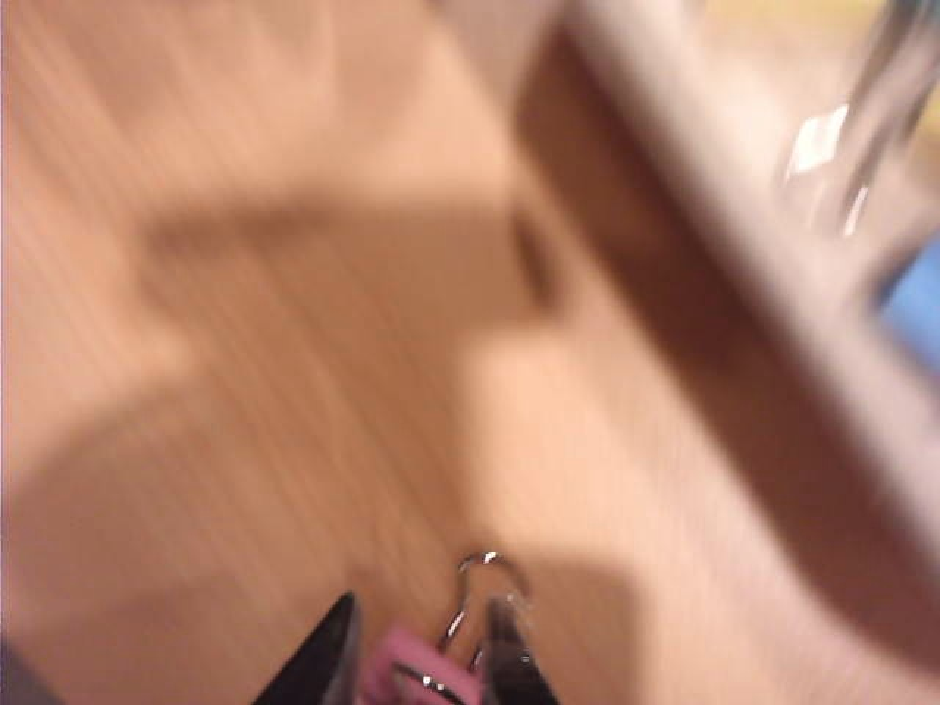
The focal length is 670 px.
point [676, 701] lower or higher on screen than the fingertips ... lower
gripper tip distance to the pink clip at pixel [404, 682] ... 1.5 inches
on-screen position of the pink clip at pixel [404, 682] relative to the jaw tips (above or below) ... below
